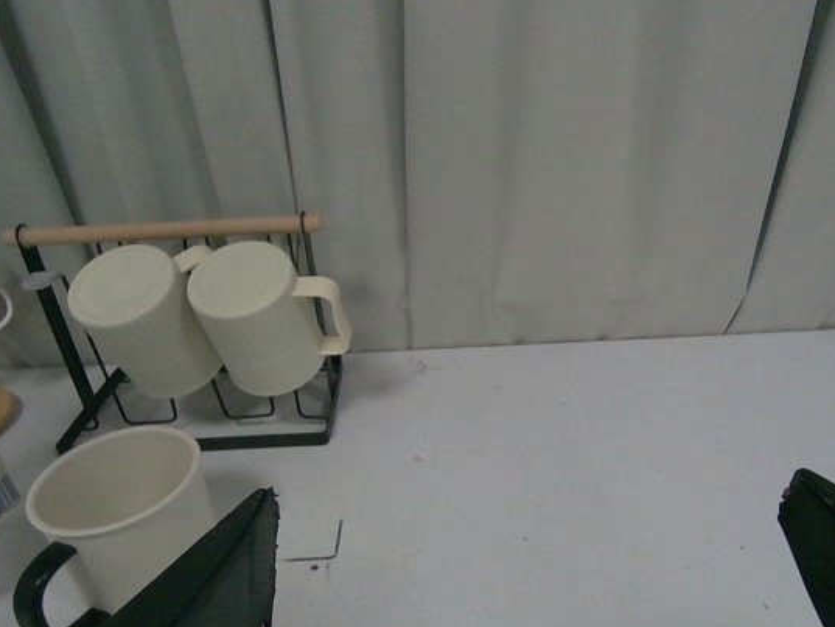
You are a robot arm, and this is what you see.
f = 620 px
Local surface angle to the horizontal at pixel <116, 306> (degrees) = 34
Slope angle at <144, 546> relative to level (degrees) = 85
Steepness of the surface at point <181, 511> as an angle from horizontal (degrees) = 87
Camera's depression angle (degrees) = 28
